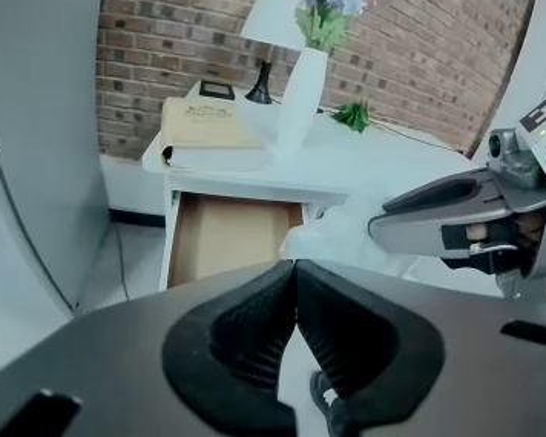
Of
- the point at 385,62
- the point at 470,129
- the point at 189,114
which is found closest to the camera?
the point at 189,114

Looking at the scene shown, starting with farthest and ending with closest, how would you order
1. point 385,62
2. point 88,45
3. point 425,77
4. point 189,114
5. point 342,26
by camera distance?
point 425,77 → point 385,62 → point 88,45 → point 189,114 → point 342,26

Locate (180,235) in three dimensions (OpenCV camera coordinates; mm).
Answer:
(-218, 46, 547)

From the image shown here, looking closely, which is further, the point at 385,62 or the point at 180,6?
the point at 385,62

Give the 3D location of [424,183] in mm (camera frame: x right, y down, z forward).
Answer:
(401, -76, 544)

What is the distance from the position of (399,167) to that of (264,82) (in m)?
0.512

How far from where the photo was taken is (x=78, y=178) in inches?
27.11

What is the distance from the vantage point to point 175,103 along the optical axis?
40.6 cm

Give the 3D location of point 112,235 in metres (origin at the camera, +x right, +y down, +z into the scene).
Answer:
(-0.754, 0.114, 1.018)

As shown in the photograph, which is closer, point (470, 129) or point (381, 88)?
point (381, 88)

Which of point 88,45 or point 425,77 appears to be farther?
point 425,77

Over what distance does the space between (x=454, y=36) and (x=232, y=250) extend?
4.581 ft

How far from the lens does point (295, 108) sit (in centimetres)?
41.3

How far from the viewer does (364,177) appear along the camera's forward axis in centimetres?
48.3

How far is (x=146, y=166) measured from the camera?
33.1cm

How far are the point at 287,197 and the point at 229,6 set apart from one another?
69.8 centimetres

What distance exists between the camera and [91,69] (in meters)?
0.565

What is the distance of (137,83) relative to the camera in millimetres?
706

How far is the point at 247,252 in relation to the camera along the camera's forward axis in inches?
22.73

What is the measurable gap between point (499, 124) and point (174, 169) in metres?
1.831

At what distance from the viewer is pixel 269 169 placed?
402 mm

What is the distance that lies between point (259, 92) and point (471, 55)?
4.063 feet

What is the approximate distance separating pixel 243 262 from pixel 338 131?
48.2 centimetres
